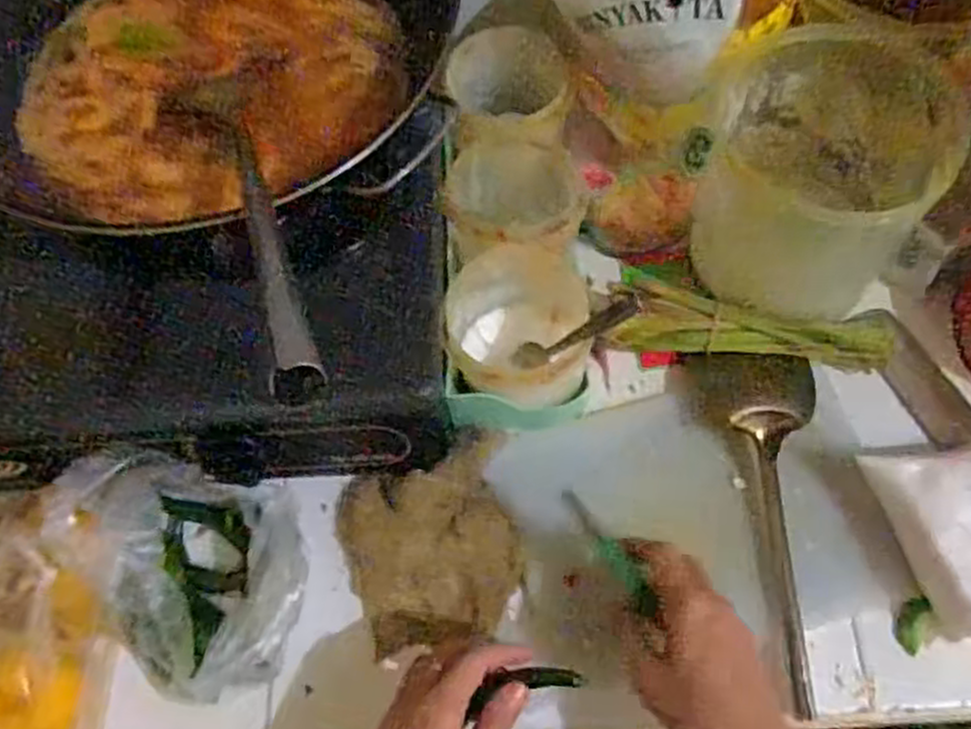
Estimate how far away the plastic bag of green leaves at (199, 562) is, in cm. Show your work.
Endpoints: (180, 461), (182, 700)
True size ≈ 15.9 cm
Size in pixels = √((182 − 180)² + (700 − 461)²) = 239 px
Focal length ≈ 790 px
Distance = focal length × true size / size in pixels = 790 × 15.9 / 239 = 52.6 cm
